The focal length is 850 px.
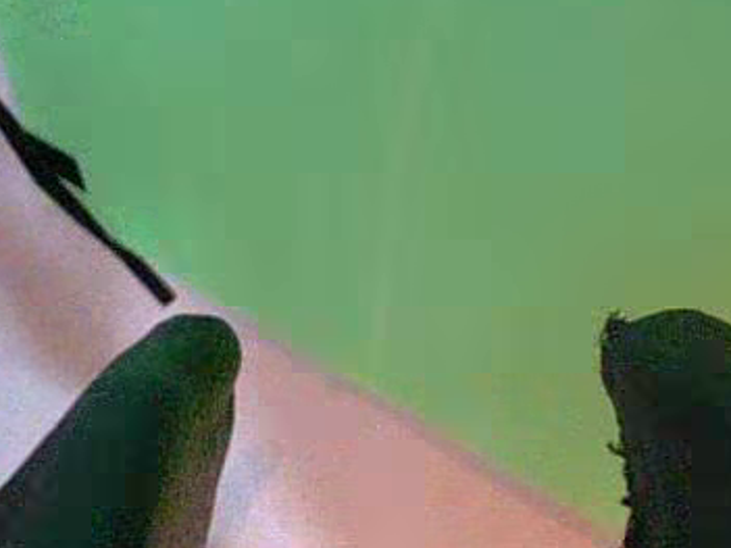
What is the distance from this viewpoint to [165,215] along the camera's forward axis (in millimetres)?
302

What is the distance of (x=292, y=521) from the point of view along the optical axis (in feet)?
1.354

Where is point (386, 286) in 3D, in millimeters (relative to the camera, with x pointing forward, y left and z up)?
(254, -6, -4)

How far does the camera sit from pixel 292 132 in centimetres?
23.5

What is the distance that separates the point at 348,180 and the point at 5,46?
5.66 inches

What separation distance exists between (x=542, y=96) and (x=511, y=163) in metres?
0.021

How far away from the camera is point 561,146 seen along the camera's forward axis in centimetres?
18.9

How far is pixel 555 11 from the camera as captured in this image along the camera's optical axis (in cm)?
17.0

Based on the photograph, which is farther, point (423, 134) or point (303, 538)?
point (303, 538)

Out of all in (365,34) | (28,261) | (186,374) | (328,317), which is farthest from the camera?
(28,261)

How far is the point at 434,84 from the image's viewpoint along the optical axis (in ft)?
0.650

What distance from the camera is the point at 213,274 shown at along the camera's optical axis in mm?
308

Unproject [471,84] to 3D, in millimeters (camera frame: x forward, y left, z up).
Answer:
(192, -24, 43)

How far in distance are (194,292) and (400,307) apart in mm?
102

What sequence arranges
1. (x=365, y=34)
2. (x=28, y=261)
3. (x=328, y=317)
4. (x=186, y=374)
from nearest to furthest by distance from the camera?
1. (x=186, y=374)
2. (x=365, y=34)
3. (x=328, y=317)
4. (x=28, y=261)

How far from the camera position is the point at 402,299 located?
253 mm

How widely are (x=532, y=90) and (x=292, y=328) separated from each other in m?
0.143

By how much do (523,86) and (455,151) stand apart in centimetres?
2.7

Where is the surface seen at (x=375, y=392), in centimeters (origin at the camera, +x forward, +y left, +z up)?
(29.5, -0.4, -4.1)

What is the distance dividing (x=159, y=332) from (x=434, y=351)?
0.171 m

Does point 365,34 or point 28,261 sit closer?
point 365,34

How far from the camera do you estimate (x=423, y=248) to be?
234 mm
